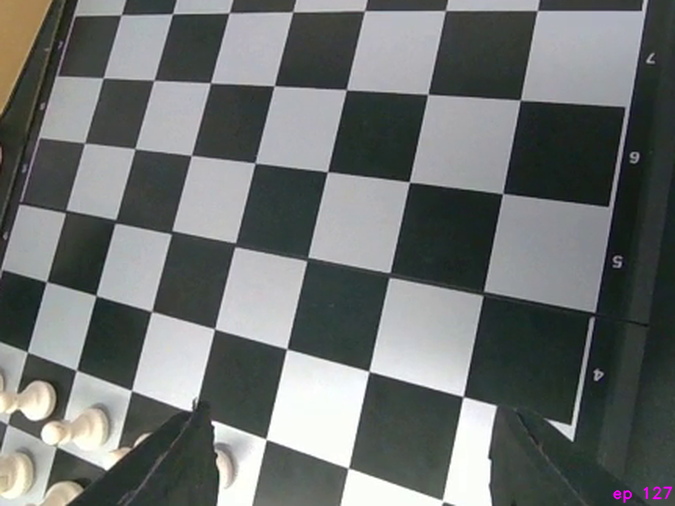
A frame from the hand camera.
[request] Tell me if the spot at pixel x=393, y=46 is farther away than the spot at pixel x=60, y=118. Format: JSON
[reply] {"estimate": false}
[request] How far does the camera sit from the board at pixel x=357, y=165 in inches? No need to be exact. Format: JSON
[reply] {"estimate_in": 9}
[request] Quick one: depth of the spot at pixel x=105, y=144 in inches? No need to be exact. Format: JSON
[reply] {"estimate_in": 11}
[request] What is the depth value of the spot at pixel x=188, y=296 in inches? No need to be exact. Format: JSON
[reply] {"estimate_in": 9}
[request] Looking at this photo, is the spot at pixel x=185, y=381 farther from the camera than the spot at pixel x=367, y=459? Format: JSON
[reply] {"estimate": true}
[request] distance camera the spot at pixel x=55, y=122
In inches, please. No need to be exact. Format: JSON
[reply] {"estimate_in": 11}
